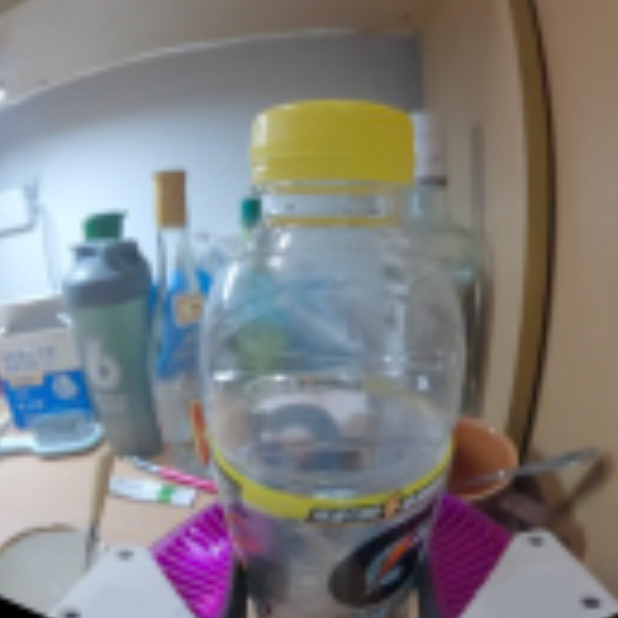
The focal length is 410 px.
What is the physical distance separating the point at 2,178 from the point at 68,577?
720mm

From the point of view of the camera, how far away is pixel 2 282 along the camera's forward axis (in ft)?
2.125

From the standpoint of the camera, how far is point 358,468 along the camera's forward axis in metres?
0.070

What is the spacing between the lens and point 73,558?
0.651ft

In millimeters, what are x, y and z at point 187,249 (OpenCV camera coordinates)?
(-107, -53, 353)

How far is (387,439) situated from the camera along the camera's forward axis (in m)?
0.070

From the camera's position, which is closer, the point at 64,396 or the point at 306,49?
the point at 64,396

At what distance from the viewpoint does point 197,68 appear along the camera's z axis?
1.797 ft

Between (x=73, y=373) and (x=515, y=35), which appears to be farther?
(x=73, y=373)

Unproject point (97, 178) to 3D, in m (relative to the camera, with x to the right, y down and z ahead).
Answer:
(-0.353, -0.218, 0.601)

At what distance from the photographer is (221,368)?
7.6 centimetres

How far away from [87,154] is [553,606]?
0.752 metres

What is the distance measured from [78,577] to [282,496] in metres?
0.237

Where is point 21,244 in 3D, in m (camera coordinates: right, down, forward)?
(-0.538, -0.123, 0.629)

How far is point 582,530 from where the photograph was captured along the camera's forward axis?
18.9 cm

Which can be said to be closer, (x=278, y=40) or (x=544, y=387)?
(x=544, y=387)

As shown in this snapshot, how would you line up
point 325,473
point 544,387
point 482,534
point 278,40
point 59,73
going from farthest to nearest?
point 278,40 > point 59,73 > point 544,387 > point 482,534 > point 325,473

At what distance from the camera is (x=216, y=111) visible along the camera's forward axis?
56.8cm

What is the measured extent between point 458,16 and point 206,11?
0.825 feet

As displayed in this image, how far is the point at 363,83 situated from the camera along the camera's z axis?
54.6 centimetres

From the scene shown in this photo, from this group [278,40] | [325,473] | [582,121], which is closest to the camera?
[325,473]

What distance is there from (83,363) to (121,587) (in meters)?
0.351

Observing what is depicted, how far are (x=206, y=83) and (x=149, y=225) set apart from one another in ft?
0.793
